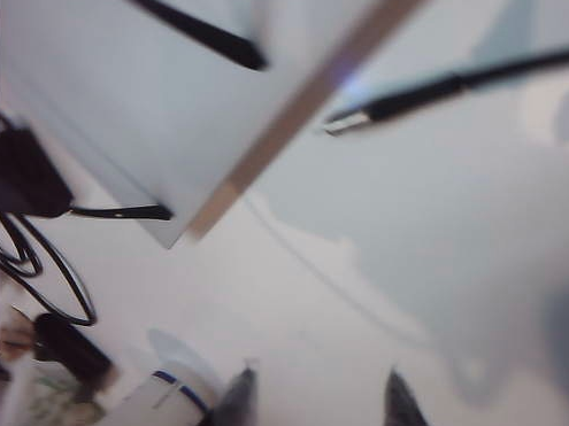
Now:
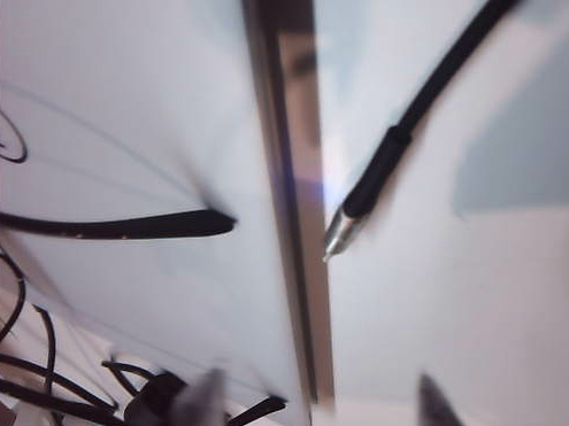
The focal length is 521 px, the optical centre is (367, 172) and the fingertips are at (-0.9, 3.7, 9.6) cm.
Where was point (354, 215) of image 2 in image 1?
[373, 117]
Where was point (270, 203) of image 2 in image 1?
[306, 72]
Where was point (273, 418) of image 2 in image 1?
[143, 224]
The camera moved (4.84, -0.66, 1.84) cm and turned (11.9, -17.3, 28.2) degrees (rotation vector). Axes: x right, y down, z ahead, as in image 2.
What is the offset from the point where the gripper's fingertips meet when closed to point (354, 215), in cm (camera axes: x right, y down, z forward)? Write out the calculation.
Match in image 1: (373, 117)
Lens distortion: small
Corrected for the turn = (373, 117) rotated by (-11.9, 17.3, -28.2) degrees = (528, 186)
Shift in x = 528 - 354 = 174 px
Pixels from centre = 528 - 367 = 161 px
Depth = (focal length * move right - pixels from centre * move ahead) / shift = (521 * 4.84 - 161 * 1.84) / 174 = (2521.64 - 296.24) / 174 = 2225.4 / 174 = 12.8 cm
Right of the camera = (x - centre x) * depth / focal length = (354 - 367) * 12.8 / 521 = -0.3 cm
Down from the camera = (y - centre y) * depth / focal length = (215 - 172) * 12.8 / 521 = 1.1 cm
Offset = (right, down, depth) - fingertips = (-0.3, 1.1, 12.8) - (-0.9, 3.7, 9.6) = (0.6, -2.6, 3.2) cm
Between the fingers? no
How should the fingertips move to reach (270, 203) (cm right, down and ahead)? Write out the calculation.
Match in image 1: (306, 72)
Lens distortion: small
Corrected for the turn = (306, 72) rotated by (-11.9, 17.3, -28.2) degrees = (445, 180)
Shift in x = 445 - 270 = 175 px
Pixels from centre = 445 - 367 = 78 px
Depth = (focal length * move right - pixels from centre * move ahead) / shift = (521 * 4.84 - 78 * 1.84) / 175 = (2521.64 - 143.52) / 175 = 2378.12 / 175 = 13.6 cm
Right of the camera = (x - centre x) * depth / focal length = (270 - 367) * 13.6 / 521 = -2.5 cm
Down from the camera = (y - centre y) * depth / focal length = (203 - 172) * 13.6 / 521 = 0.8 cm
Offset = (right, down, depth) - fingertips = (-2.5, 0.8, 13.6) - (-0.9, 3.7, 9.6) = (-1.6, -2.9, 4.0) cm
Between the fingers? no
